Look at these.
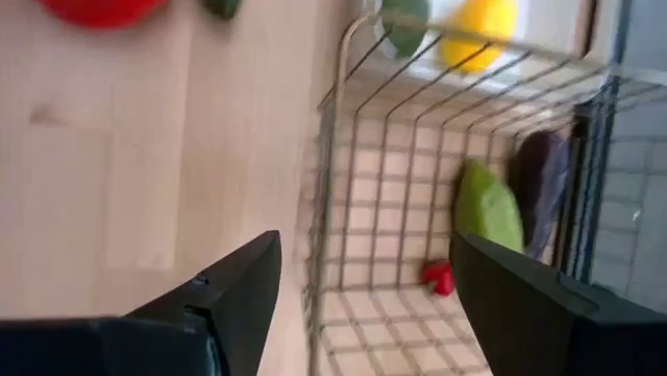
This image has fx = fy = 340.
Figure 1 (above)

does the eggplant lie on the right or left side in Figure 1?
Right.
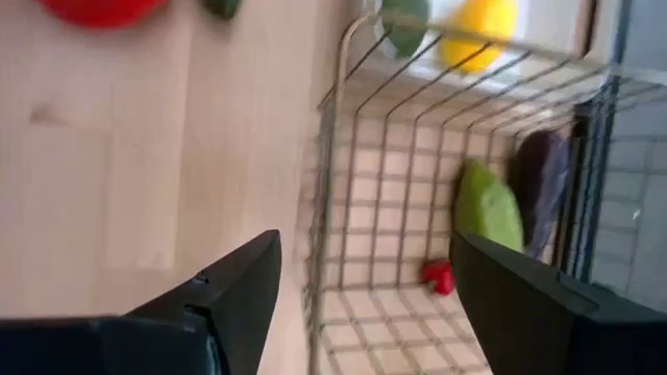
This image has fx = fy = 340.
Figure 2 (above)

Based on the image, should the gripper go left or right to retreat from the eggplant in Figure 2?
Left.
